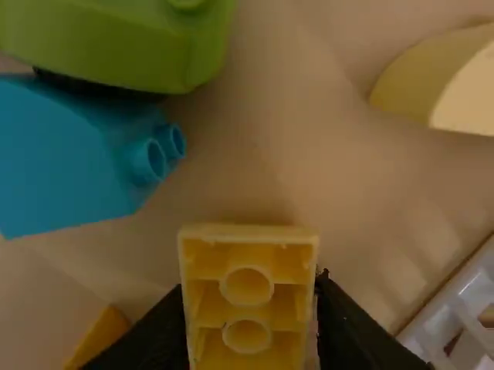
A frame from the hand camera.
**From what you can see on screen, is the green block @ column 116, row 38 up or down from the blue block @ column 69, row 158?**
up

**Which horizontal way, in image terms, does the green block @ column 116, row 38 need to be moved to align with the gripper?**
right

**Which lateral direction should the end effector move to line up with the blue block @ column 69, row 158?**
left

